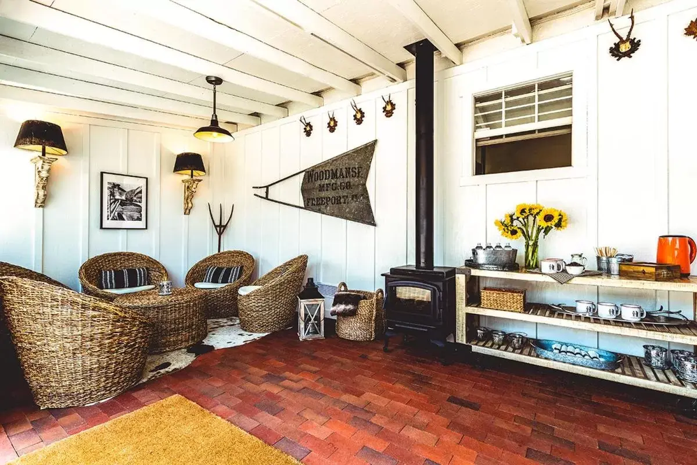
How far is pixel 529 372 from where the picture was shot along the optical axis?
296 centimetres

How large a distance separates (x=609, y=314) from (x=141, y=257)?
5.48 m

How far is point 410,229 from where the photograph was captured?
3943mm

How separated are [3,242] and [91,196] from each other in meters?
1.07

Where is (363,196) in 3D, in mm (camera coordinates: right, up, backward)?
(180, 433, -4281)

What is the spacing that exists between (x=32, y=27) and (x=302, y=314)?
3.56 meters

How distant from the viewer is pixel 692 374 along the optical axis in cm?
228

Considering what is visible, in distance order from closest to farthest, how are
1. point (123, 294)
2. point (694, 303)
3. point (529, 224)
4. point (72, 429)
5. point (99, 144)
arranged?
1. point (72, 429)
2. point (694, 303)
3. point (529, 224)
4. point (123, 294)
5. point (99, 144)

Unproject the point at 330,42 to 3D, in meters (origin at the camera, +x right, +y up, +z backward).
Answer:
(-0.16, 1.69, -3.13)

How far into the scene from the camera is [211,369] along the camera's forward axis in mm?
3043

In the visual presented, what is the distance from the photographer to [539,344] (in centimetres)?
303

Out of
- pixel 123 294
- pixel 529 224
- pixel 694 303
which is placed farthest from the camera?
pixel 123 294

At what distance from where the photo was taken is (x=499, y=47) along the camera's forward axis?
338cm

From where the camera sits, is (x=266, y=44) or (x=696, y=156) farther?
(x=266, y=44)

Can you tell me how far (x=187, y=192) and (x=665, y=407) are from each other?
19.9ft

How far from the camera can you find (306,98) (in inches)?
181

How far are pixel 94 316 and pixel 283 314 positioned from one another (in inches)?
82.6

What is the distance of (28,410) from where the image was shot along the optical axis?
238 cm

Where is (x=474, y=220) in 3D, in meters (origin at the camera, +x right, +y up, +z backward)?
(1.25, 0.12, -3.52)

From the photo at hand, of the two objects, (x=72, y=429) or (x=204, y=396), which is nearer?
(x=72, y=429)

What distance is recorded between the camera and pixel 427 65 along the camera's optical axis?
338cm

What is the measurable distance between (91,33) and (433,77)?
298 centimetres

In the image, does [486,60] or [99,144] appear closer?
[486,60]
